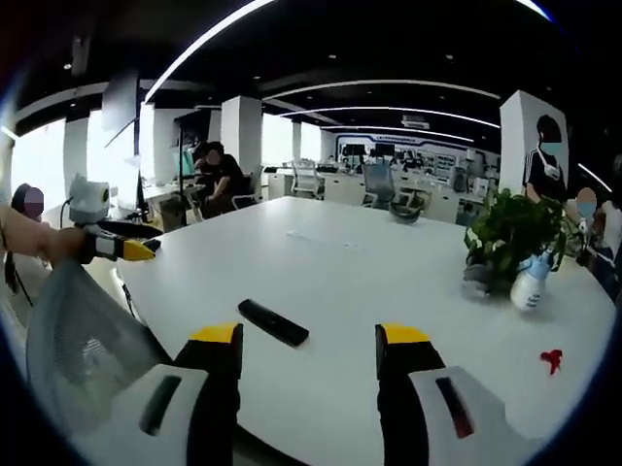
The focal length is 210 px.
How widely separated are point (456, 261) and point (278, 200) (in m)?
1.087

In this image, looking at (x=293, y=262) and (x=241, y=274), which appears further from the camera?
(x=293, y=262)

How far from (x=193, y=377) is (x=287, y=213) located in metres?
1.001

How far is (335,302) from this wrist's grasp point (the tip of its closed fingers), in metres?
0.298

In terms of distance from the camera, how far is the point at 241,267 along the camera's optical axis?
53.5 cm

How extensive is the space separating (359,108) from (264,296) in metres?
5.234

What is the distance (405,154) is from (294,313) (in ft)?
18.628

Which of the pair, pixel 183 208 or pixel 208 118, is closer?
pixel 208 118

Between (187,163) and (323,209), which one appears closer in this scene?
(323,209)

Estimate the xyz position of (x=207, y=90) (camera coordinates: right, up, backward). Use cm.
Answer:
(-212.9, 299.4, -314.9)

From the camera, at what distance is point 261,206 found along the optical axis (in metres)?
1.194

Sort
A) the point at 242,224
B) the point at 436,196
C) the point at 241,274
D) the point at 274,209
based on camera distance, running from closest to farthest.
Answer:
the point at 241,274, the point at 242,224, the point at 274,209, the point at 436,196

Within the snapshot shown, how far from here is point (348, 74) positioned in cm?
282.4

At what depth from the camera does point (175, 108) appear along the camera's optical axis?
125.23 inches

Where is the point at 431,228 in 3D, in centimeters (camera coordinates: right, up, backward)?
(58.3, 2.0, -84.8)

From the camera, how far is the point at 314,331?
0.332 metres

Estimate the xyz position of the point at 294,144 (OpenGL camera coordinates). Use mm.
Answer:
(-401, 2568, -5531)

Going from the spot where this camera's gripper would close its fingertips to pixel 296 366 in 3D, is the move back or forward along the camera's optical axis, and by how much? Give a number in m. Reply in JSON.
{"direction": "forward", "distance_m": 0.134}

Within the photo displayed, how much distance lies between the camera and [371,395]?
0.675 ft

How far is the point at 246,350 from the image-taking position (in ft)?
0.929

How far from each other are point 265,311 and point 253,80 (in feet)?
14.045

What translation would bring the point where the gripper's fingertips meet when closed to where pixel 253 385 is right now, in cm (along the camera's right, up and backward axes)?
(-9.0, -16.1, -9.5)

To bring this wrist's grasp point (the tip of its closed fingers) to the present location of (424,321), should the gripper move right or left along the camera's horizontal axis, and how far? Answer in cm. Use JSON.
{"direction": "right", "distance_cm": 21.7}

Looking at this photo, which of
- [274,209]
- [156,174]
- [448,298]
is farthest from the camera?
[156,174]

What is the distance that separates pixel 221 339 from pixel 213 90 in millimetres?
4794

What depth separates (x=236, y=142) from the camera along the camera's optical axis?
3945mm

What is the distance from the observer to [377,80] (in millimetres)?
2846
